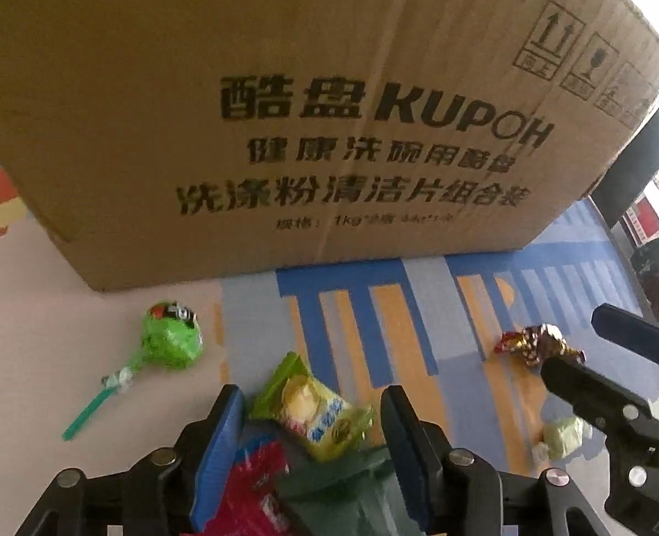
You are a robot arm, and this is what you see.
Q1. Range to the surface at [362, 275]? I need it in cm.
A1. roughly 15.7 centimetres

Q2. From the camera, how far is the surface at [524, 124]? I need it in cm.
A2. roughly 8.8 centimetres

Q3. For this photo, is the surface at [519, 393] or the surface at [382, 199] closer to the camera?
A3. the surface at [382, 199]

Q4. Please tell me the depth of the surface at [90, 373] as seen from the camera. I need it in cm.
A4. roughly 11.0 centimetres

